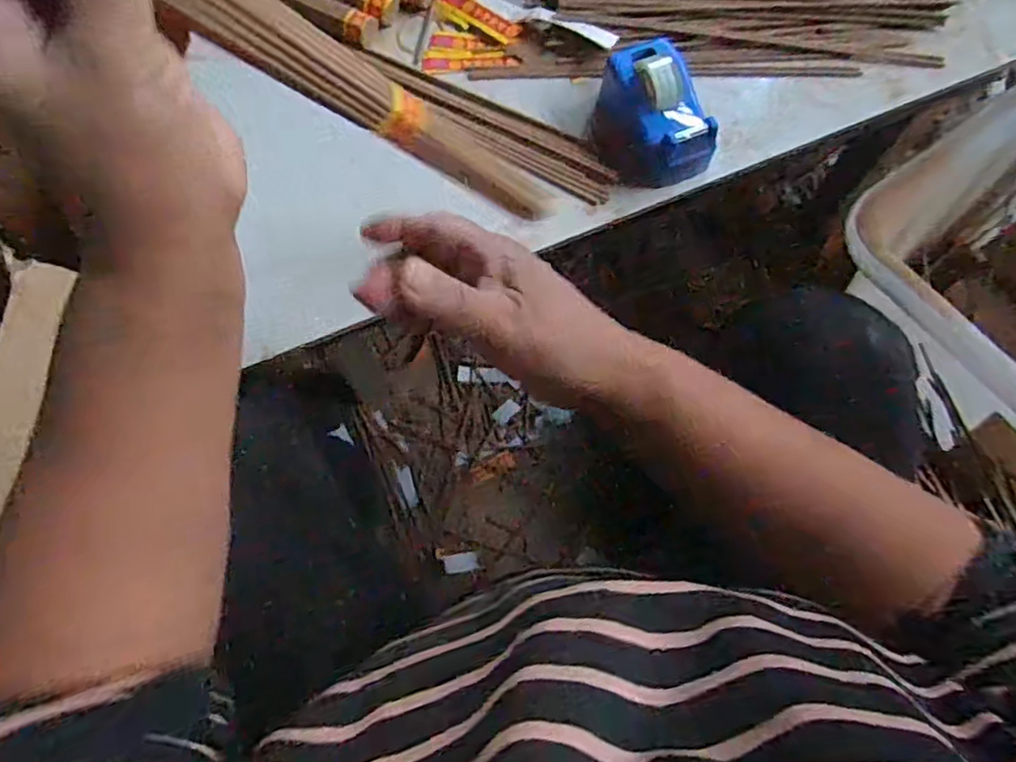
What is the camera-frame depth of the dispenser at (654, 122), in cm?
49.1
